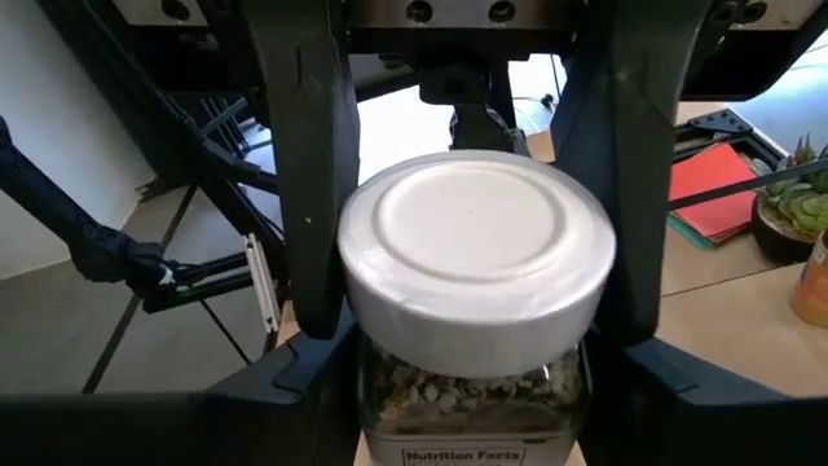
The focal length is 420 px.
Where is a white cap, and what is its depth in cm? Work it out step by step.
Pixel: (479, 237)
Opposite edges: (344, 264), (611, 264)
Span in pixels = 611 - 344 = 267 px
Real span ≈ 4.0 cm
Depth = focal length · real span / span in pixels = 420 · 4.0 / 267 = 6.3 cm
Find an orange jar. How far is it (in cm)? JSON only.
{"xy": [809, 302], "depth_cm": 37.0}
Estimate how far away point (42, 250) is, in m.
2.690
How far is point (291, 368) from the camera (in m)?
0.065
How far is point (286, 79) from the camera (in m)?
0.076
